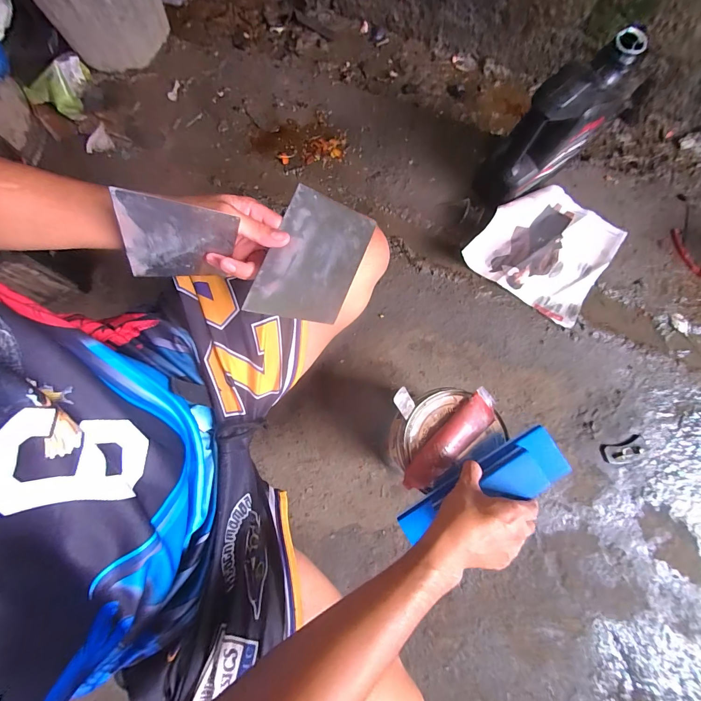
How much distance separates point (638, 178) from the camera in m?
0.792

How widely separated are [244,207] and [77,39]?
0.844m

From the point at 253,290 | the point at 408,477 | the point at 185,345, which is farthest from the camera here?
the point at 408,477

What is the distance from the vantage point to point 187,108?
2.717ft

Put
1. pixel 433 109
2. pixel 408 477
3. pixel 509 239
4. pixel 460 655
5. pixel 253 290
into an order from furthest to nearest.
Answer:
1. pixel 433 109
2. pixel 509 239
3. pixel 460 655
4. pixel 408 477
5. pixel 253 290

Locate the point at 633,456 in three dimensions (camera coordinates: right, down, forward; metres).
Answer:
(0.569, 0.213, 0.690)

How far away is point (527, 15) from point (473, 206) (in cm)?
43.4

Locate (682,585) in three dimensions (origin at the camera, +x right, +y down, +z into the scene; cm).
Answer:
(63.0, 44.6, 65.1)

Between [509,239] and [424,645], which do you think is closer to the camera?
[424,645]

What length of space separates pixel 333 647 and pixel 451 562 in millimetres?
133

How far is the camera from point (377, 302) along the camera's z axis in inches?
29.66

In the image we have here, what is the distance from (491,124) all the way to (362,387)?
0.721 meters

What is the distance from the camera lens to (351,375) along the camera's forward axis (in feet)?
2.377

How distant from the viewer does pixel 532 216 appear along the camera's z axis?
75.7 cm

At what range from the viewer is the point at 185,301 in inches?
16.61

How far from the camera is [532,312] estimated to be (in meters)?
0.740

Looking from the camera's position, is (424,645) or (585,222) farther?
(585,222)

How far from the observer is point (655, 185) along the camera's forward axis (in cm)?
77.0

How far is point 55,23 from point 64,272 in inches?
21.36

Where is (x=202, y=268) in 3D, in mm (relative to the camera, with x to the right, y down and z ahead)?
(-167, -93, 387)

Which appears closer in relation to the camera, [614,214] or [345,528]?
[345,528]

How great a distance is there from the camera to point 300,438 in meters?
0.697

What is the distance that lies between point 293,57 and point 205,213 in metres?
0.837
